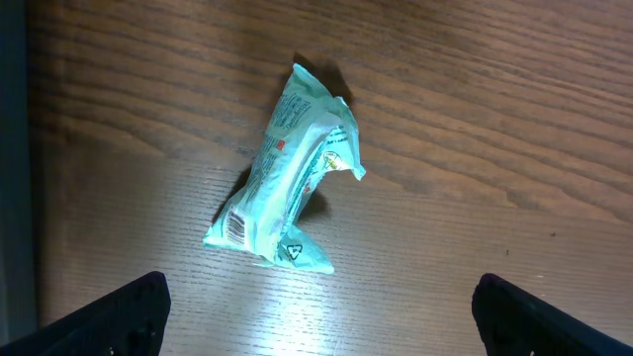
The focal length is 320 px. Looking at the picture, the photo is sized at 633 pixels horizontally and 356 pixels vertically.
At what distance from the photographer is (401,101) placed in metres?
0.212

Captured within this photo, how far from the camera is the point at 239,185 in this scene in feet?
0.703

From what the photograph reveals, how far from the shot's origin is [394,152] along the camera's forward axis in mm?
220

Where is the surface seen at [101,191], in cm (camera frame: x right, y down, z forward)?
(-14.2, 0.8, 20.7)

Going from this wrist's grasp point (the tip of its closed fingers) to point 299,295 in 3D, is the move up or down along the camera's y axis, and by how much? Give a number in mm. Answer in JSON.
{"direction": "down", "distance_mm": 53}

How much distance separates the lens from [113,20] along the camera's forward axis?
186 mm

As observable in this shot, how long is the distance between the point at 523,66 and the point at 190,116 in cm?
22.2

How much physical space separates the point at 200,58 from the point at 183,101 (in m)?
0.028

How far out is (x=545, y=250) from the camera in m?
0.249

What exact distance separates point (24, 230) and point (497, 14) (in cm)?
32.9

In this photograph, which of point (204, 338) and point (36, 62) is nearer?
point (36, 62)

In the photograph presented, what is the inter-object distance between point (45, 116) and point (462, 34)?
0.265 m

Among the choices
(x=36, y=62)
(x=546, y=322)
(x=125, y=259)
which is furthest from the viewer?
(x=125, y=259)

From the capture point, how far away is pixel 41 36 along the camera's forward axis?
18.4cm

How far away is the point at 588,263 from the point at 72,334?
1.083 ft

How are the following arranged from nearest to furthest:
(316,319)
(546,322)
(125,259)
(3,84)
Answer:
1. (546,322)
2. (3,84)
3. (125,259)
4. (316,319)

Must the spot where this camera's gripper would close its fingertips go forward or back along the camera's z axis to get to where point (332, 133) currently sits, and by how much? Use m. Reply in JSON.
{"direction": "forward", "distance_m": 0.072}

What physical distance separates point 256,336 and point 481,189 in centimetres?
19.9

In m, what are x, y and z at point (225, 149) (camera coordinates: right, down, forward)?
(-0.061, -0.019, 0.208)

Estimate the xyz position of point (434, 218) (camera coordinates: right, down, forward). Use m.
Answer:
(0.084, 0.029, 0.233)

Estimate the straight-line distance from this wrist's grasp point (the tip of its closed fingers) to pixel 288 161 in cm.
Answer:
8.7

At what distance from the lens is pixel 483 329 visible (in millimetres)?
91

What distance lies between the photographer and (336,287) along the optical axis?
23.9 centimetres

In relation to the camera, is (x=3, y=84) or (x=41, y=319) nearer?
(x=3, y=84)

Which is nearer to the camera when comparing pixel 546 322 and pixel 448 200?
pixel 546 322

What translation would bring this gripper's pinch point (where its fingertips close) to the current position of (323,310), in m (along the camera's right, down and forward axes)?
(0.004, 0.066, 0.147)

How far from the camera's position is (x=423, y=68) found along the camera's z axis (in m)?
0.209
